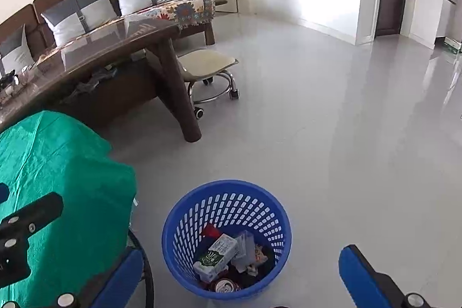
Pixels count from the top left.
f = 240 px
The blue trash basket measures 25.2cm across.
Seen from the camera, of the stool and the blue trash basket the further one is the stool.
